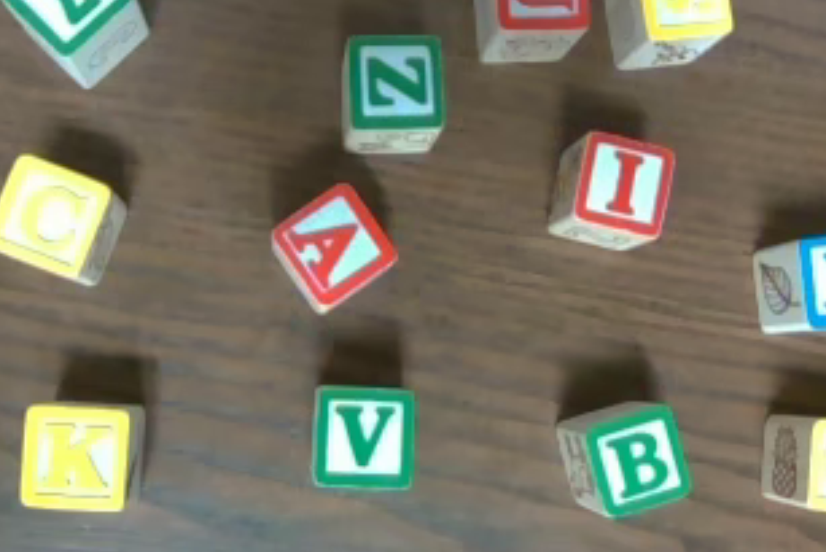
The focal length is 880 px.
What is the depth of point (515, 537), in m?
0.302
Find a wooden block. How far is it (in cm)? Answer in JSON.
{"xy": [57, 222], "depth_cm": 25.8}
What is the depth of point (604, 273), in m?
0.308
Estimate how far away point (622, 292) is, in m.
0.309
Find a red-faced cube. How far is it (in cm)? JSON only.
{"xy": [332, 243], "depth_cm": 26.8}
